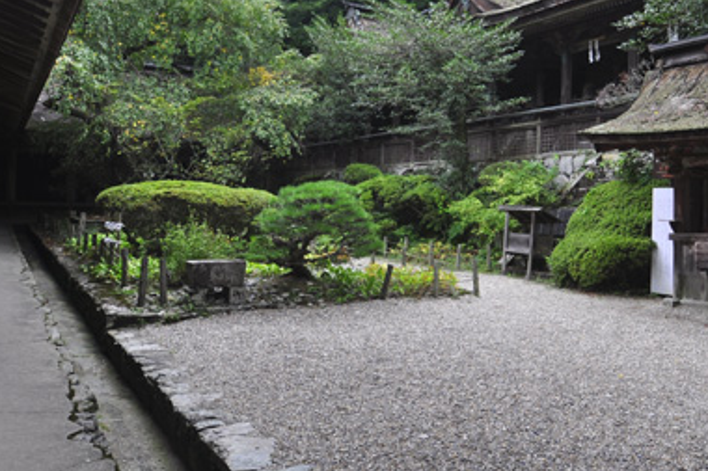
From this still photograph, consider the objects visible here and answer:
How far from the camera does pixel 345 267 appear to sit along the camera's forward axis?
430 inches

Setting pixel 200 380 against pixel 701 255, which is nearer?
pixel 200 380

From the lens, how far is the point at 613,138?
321 inches

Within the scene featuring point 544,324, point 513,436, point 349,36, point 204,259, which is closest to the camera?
point 513,436

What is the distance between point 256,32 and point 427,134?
540 cm

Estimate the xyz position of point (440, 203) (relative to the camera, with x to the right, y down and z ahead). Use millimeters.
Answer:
(2073, -777, 15213)

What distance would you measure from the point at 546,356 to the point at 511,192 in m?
7.70

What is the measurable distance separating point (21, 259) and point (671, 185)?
1144 centimetres

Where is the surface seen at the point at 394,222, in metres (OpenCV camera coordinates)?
(1.01, -0.36, 15.74)

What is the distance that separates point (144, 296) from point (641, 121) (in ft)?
21.3

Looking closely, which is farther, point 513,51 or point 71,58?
point 513,51

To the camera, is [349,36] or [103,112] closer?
[103,112]

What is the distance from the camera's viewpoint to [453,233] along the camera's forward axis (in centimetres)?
1419

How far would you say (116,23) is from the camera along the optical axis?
618 inches

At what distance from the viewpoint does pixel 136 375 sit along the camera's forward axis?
5642 mm

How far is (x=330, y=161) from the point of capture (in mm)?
21368

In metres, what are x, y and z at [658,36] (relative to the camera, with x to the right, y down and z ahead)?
(6.25, -4.08, 12.43)

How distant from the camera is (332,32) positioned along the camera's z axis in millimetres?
20797

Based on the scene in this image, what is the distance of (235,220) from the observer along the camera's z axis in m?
12.1

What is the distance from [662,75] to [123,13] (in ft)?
40.7

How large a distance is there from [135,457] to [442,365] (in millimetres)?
2529

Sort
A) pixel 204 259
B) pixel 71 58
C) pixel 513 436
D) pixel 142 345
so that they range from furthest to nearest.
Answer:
1. pixel 71 58
2. pixel 204 259
3. pixel 142 345
4. pixel 513 436

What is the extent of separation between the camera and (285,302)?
870cm
